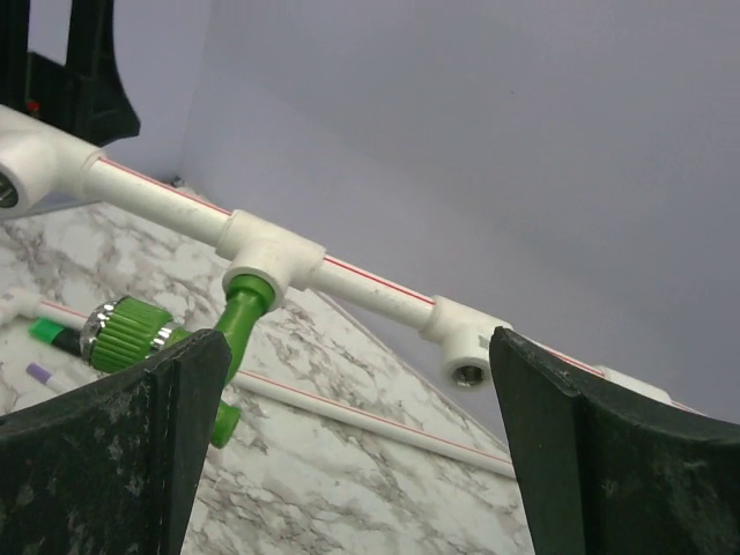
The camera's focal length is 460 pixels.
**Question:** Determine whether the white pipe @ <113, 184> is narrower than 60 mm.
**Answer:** Yes.

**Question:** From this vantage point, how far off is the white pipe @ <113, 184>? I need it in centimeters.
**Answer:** 27.2

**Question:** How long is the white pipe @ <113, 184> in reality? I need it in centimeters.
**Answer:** 8.4

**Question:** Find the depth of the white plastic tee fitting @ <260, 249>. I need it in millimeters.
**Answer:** 275

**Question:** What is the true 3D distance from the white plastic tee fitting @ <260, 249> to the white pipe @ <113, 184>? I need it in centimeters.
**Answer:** 9.8

